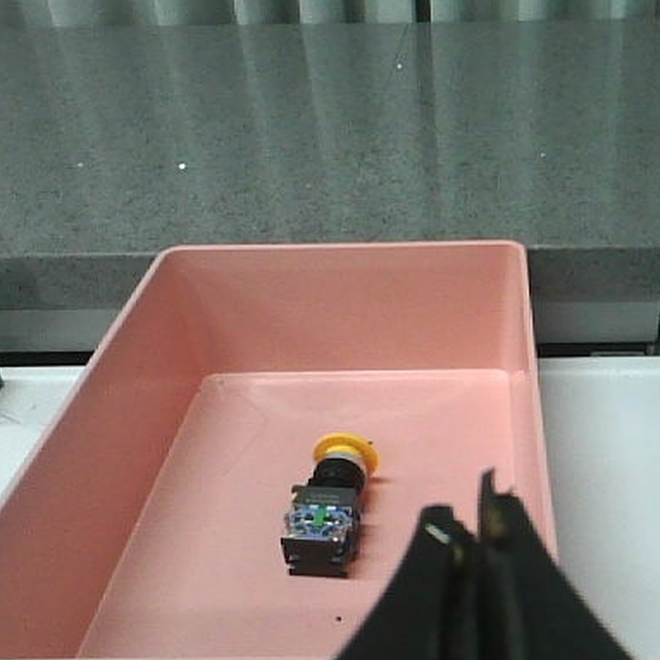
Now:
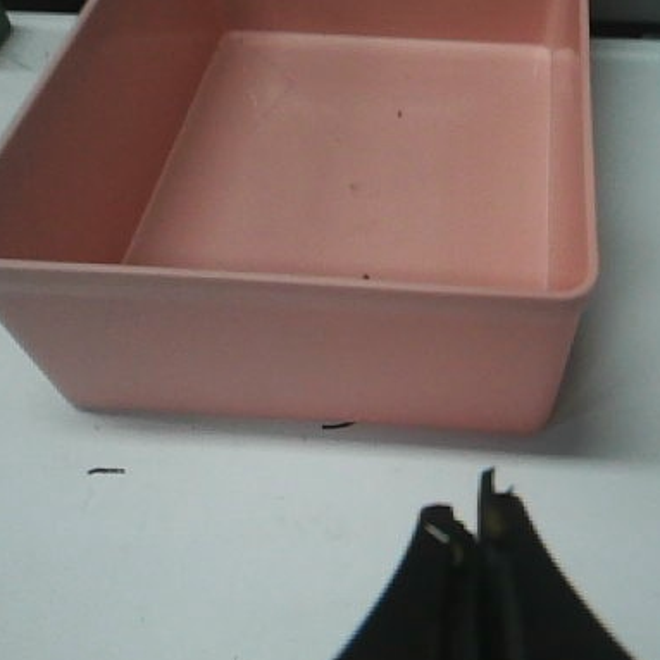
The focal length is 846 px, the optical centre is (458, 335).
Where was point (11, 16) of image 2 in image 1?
[3, 372]
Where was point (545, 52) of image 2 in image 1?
[501, 376]
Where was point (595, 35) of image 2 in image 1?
[544, 355]
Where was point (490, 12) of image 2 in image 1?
[449, 345]
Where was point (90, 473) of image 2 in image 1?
out of view
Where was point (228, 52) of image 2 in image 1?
[207, 394]
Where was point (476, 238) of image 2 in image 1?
hidden
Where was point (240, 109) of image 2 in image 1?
[217, 449]
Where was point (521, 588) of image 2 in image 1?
on the gripper
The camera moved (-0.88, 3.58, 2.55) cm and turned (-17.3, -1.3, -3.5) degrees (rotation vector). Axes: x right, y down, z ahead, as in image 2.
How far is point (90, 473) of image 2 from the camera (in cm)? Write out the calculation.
In image 1: out of view, so can't triangulate
Depth by eye ≈ 36.5 cm
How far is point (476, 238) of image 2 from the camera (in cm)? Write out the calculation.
In image 1: hidden, so can't triangulate
Depth by eye ≈ 45.6 cm
